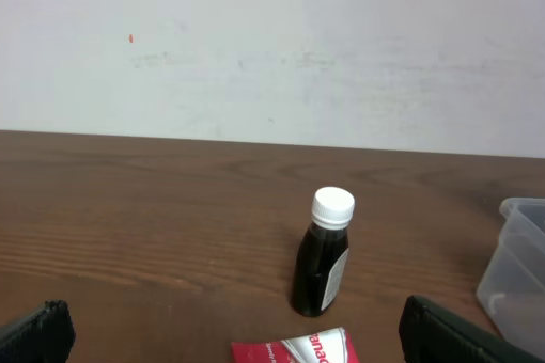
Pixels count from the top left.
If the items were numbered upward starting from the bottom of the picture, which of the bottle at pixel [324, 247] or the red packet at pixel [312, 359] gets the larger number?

The bottle

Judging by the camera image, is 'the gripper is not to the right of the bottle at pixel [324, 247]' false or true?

True

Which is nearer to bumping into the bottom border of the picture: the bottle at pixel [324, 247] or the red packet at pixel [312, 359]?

The red packet

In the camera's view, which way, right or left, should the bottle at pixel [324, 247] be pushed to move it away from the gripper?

Right

